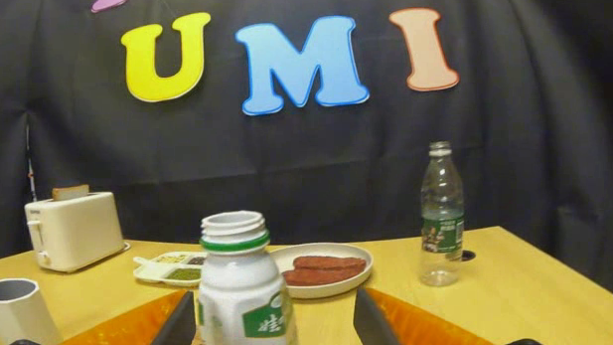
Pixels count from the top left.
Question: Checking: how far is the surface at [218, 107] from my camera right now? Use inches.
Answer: It's roughly 35.9 in from the lens.

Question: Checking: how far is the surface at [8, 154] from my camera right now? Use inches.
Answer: It's roughly 35.5 in from the lens.

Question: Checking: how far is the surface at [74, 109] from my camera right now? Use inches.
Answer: It's roughly 38.5 in from the lens.

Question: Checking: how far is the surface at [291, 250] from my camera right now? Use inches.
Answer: It's roughly 23.4 in from the lens.

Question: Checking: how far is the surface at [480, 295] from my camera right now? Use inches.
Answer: It's roughly 14.2 in from the lens.

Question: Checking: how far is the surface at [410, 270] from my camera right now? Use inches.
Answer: It's roughly 19.9 in from the lens.

